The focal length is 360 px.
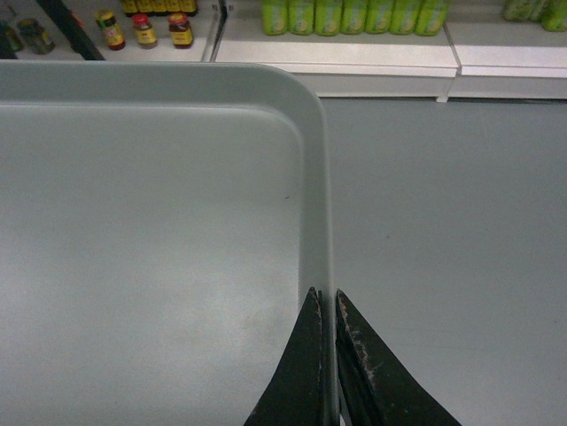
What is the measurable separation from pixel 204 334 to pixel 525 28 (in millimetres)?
1789

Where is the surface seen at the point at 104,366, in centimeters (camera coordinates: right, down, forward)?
(-5.1, 4.1, 9.7)

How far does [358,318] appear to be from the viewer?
3.25 inches

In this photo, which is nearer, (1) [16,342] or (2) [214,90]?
(1) [16,342]

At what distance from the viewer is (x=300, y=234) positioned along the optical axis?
0.121m

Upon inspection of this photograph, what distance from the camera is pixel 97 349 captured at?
0.099m

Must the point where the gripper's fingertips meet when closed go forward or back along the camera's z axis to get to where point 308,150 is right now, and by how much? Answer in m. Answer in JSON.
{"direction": "forward", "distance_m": 0.035}

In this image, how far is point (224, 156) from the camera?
137 mm

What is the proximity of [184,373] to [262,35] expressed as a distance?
150.5cm

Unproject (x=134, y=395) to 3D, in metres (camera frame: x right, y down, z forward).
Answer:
(-0.042, 0.047, 0.094)

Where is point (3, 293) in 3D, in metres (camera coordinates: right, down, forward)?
(-0.088, 0.023, 0.108)

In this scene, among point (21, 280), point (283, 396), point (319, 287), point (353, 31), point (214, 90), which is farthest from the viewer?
point (353, 31)

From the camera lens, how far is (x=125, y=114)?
0.148 meters

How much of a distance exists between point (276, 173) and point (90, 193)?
0.069 meters

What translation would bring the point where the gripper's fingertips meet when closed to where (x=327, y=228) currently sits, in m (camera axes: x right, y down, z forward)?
(0.002, -0.020, 0.008)

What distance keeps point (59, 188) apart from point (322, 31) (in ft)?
4.715

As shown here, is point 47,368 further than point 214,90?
No

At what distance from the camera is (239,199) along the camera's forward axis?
0.415ft

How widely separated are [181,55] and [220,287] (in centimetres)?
140.5

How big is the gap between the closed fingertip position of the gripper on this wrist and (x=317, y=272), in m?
0.008

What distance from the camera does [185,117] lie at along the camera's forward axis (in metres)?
0.148

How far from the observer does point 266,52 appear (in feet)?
4.330

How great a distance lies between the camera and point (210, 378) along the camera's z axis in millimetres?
97

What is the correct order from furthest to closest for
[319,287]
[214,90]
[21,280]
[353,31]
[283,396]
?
[353,31] → [214,90] → [21,280] → [319,287] → [283,396]

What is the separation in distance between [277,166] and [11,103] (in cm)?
12.1

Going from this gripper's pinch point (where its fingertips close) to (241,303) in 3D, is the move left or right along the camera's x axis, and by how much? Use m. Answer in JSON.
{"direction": "left", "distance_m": 0.024}
